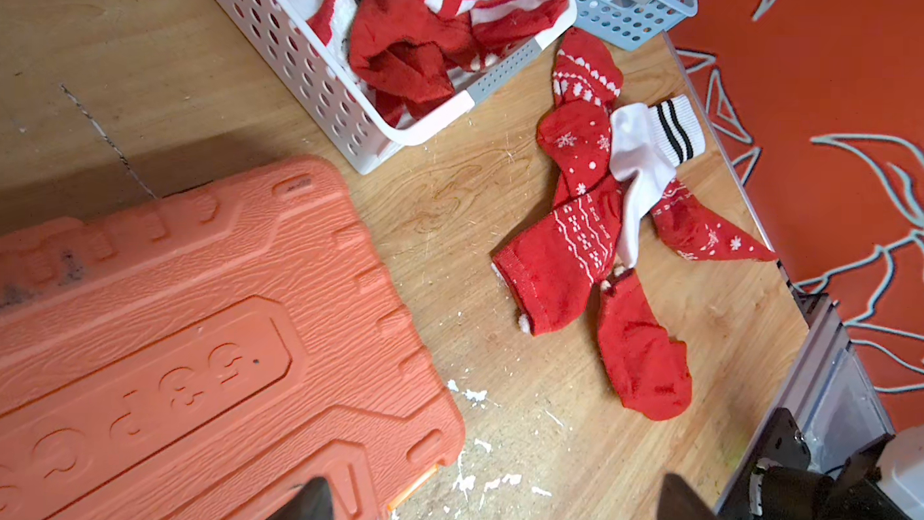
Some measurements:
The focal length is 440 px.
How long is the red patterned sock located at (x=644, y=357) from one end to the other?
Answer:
5.4 inches.
